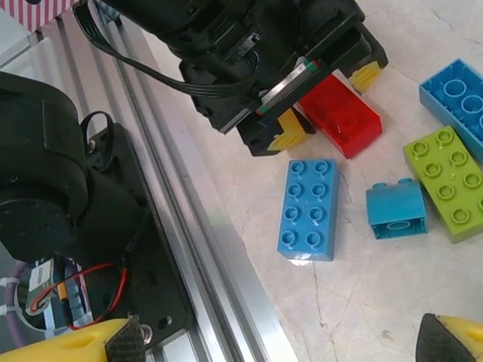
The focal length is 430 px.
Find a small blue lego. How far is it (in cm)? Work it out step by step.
Pixel: (398, 212)
Edges: (367, 213), (425, 204)
Apparent span = sqrt((425 - 367)^2 + (213 - 204)^2) = 59 px
True span: about 3.2 cm
Depth = focal length * true span / apparent span = 430 * 3.2 / 59 = 23.3 cm
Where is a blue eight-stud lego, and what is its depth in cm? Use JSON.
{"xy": [308, 210], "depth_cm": 26.9}
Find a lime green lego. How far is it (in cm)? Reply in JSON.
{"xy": [454, 185], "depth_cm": 24.4}
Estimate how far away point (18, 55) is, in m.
0.492
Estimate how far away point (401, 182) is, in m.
0.267
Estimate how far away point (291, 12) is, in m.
0.207
